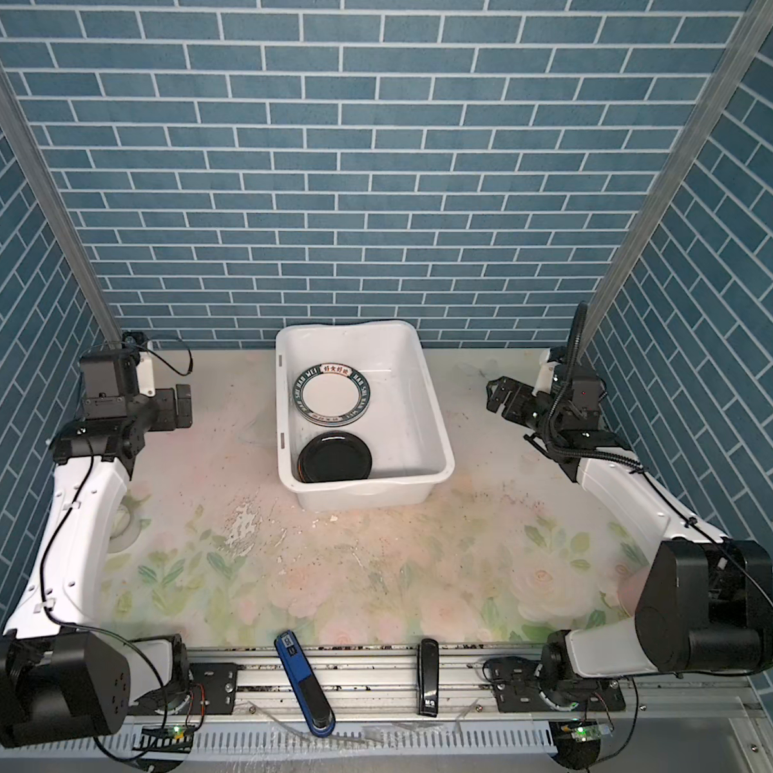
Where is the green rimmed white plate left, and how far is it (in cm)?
(328, 394), 111.7 cm
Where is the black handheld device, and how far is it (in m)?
(428, 652), 0.750 m
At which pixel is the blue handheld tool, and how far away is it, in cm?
(318, 715), 68.0 cm
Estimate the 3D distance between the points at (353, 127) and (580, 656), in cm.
90.2
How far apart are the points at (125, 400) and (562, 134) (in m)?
0.873
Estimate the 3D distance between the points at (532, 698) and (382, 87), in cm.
101.8
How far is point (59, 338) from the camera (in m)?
0.988
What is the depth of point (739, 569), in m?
0.459
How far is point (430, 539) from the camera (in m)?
0.918
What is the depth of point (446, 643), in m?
0.814
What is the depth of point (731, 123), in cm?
79.4
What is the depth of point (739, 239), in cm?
77.3
